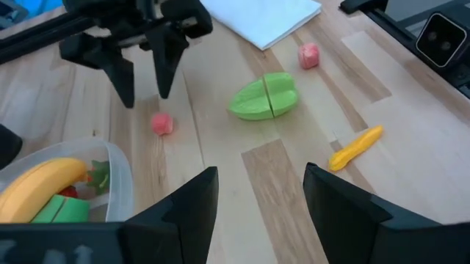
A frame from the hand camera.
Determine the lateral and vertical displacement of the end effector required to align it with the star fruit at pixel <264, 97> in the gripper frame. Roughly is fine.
2 centimeters to the right / 1 centimeter up
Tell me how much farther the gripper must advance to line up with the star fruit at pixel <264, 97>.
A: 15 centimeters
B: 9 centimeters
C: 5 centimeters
A: 15 centimeters
